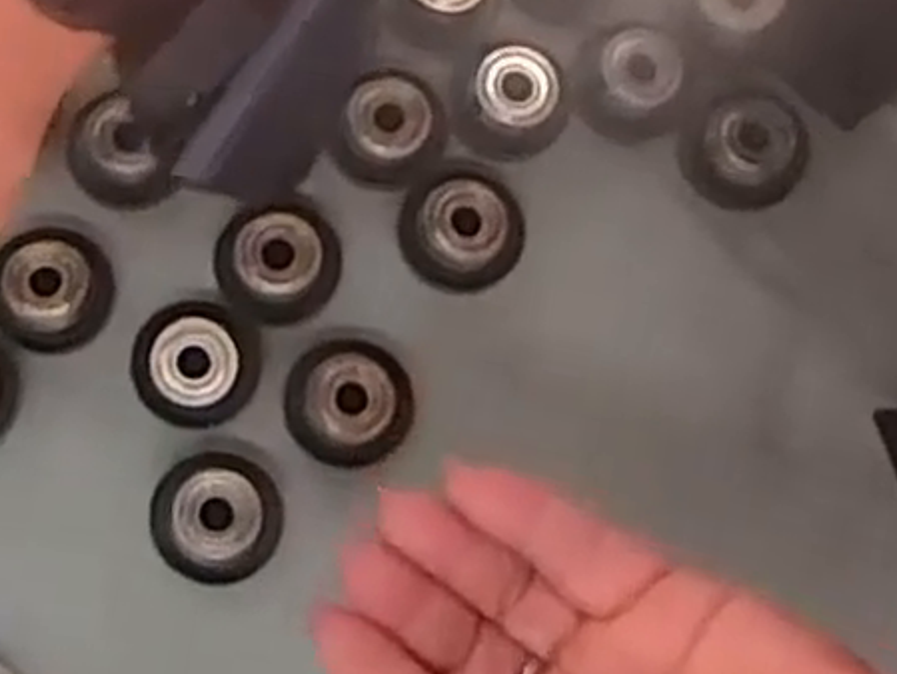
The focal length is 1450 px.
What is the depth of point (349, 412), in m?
0.35
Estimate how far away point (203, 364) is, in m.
0.36
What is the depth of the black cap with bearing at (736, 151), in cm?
37.8
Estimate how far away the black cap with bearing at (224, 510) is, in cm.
35.3
